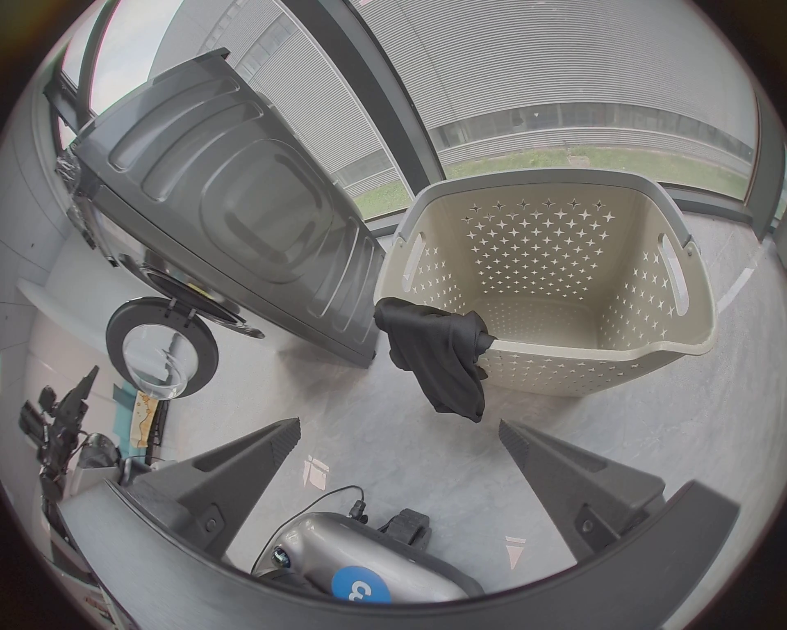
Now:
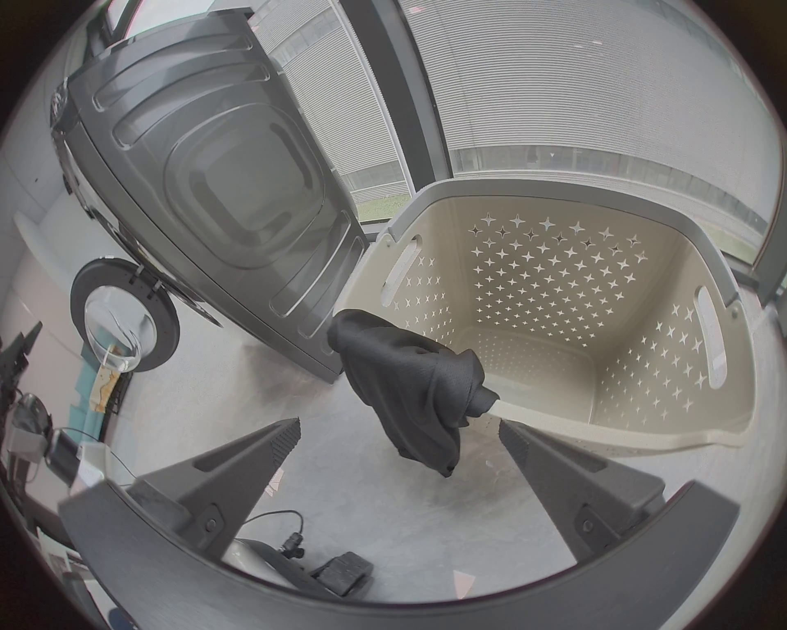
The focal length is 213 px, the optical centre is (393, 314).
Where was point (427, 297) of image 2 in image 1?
[437, 279]
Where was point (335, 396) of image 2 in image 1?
[372, 379]
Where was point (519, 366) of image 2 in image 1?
[526, 325]
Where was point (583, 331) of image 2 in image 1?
[576, 286]
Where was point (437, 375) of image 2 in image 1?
[452, 329]
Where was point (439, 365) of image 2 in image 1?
[452, 322]
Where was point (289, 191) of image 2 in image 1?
[304, 211]
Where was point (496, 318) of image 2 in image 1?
[499, 287]
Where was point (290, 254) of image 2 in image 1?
[316, 263]
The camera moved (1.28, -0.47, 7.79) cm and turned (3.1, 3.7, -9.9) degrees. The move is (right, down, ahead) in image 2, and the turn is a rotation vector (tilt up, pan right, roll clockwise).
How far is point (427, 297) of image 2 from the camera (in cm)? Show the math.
Match in image 1: (437, 279)
Lens distortion: small
Corrected for the turn = (437, 279) rotated by (-3.1, -3.7, 9.9) degrees = (427, 298)
Shift in y = 298 - 297 = 1 px, too small to triangulate
Depth ≈ 33.3 cm
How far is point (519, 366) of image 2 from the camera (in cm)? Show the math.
Match in image 1: (526, 325)
Lens distortion: too large to triangulate
Depth ≈ 42.0 cm
